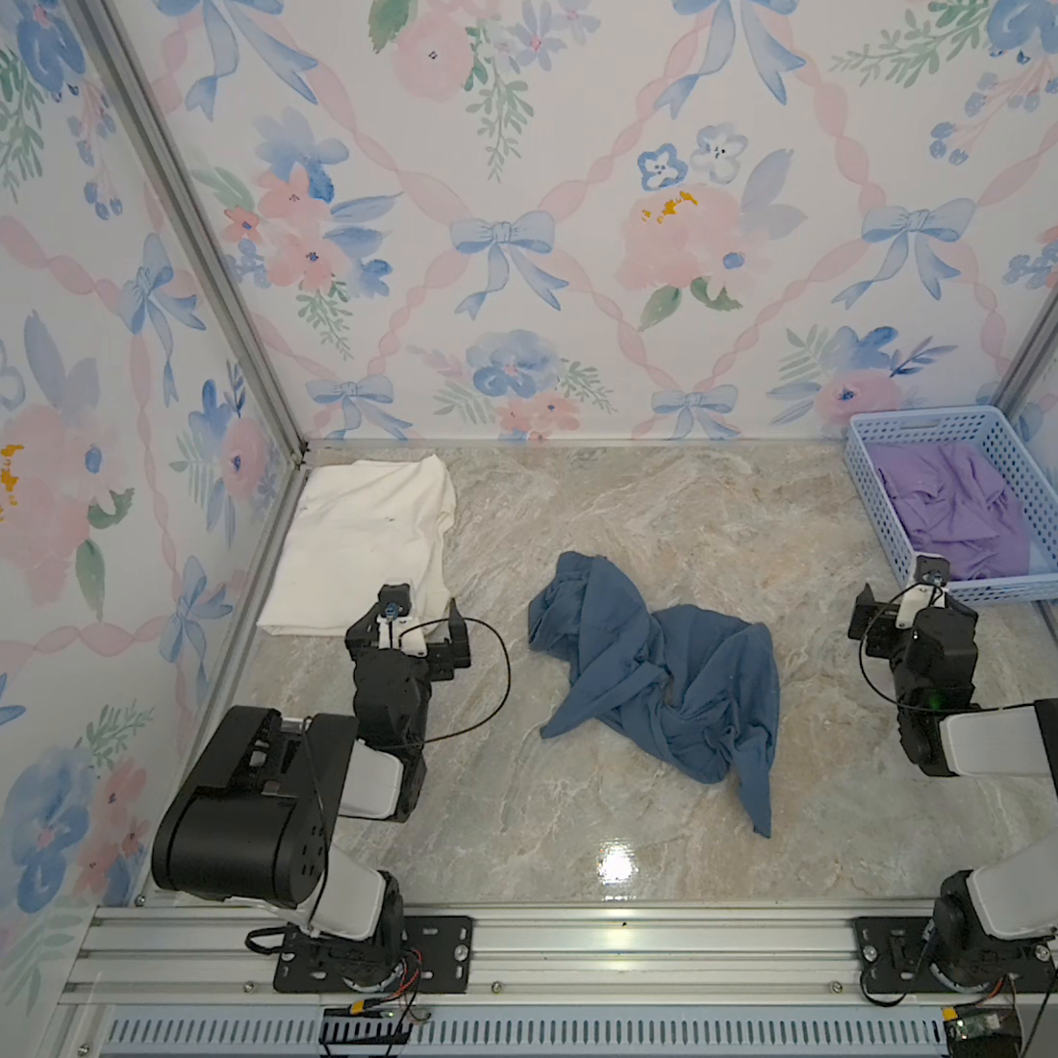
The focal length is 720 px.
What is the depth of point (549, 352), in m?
1.127
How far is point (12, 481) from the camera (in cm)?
65.0
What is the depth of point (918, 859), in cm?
82.3
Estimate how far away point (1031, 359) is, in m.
1.099
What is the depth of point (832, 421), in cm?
122.3
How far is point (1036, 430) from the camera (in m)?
1.133
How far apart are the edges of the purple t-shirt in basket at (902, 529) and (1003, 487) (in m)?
0.204
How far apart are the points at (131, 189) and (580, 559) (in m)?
0.729
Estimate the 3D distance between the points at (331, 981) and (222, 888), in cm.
37.8
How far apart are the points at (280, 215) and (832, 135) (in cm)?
71.5
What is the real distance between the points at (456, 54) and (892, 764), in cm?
98.3
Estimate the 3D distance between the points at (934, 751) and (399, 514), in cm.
78.7
